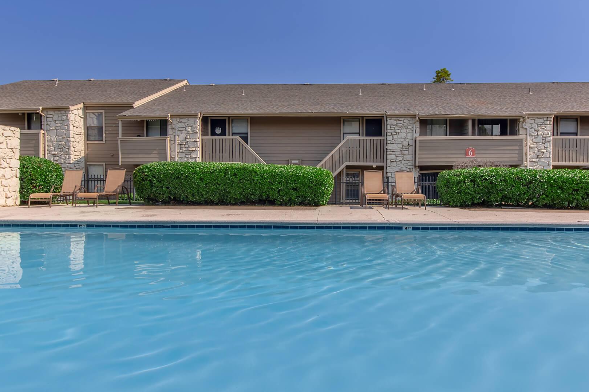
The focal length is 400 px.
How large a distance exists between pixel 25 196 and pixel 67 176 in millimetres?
1643

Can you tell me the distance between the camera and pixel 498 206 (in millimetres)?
13569

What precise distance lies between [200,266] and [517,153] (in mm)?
15328

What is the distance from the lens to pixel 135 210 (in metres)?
12.5

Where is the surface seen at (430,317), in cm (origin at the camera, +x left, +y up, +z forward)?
(-145, -130, 434)

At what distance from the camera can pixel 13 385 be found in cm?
300

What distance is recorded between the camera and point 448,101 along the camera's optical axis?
756 inches

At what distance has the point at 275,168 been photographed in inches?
537

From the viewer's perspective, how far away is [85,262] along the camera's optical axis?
6.65m

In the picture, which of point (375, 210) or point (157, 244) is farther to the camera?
point (375, 210)

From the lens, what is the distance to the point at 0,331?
3.90 m

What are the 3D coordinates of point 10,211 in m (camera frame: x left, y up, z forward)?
(8.75, -0.46, 12.48)

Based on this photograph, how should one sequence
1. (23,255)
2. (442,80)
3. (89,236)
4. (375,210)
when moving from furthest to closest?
(442,80) > (375,210) > (89,236) > (23,255)

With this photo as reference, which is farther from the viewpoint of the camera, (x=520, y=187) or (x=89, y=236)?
(x=520, y=187)

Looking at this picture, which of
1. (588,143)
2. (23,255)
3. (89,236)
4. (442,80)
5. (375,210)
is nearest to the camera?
(23,255)

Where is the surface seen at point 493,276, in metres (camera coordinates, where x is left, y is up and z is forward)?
(-2.88, -1.17, 5.83)

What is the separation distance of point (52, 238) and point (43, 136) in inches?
505

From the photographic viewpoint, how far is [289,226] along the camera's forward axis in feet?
32.4

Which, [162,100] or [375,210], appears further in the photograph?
[162,100]

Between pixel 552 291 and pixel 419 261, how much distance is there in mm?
2069

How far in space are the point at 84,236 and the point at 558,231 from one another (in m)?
10.9

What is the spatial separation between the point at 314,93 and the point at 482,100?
8.19 meters

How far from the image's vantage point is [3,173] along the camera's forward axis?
47.0 ft
